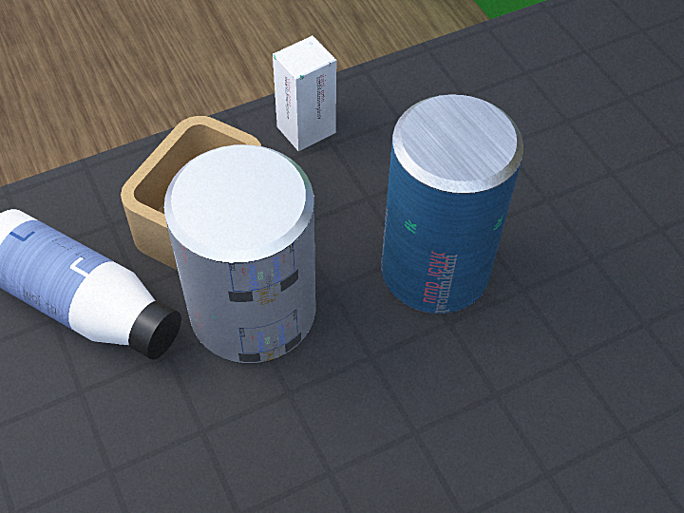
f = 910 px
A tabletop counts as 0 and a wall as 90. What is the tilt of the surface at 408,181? around 90 degrees
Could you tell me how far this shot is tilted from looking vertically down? around 35 degrees
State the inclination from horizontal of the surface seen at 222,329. around 90 degrees
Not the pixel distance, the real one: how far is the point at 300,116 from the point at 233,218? around 16 cm
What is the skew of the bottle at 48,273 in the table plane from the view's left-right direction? around 31 degrees
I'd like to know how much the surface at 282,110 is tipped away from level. around 90 degrees
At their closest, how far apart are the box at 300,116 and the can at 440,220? around 9 cm
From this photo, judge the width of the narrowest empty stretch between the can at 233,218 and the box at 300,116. around 9 cm
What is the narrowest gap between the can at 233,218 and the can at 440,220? around 4 cm
